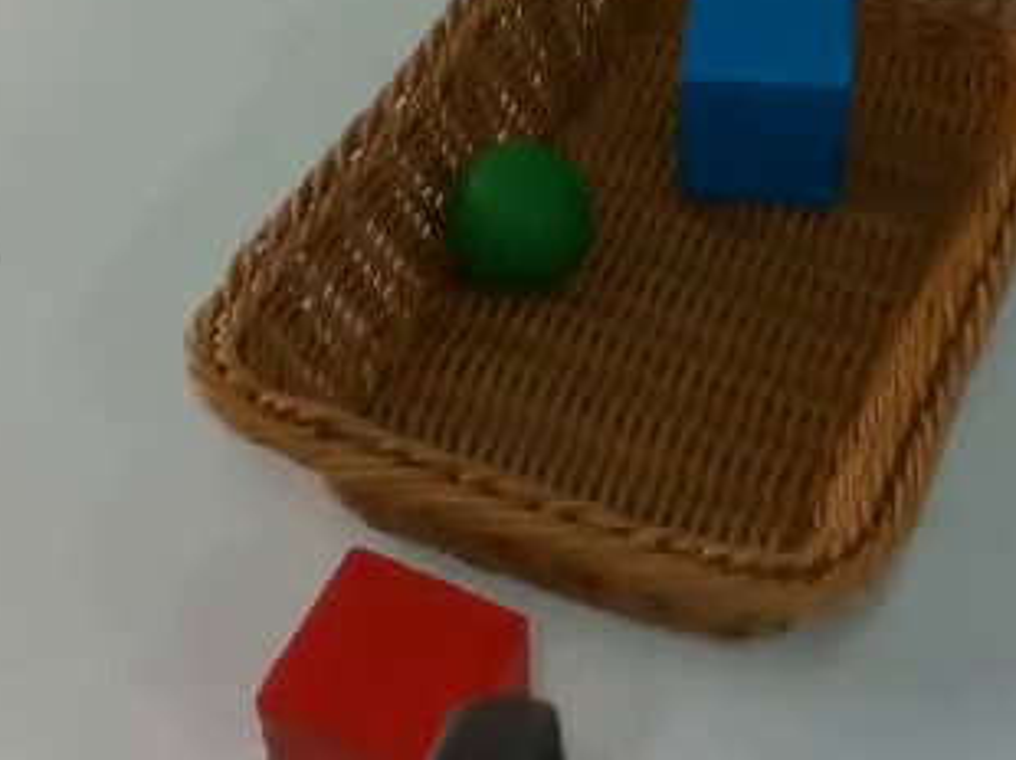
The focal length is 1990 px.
The green ball has a width of 1.7 inches.
The blue cube at (765,80) lies at roughly 22.6 inches from the camera.
Of the green ball and the red cube at (378,686), the one in front from the camera's view is the red cube.
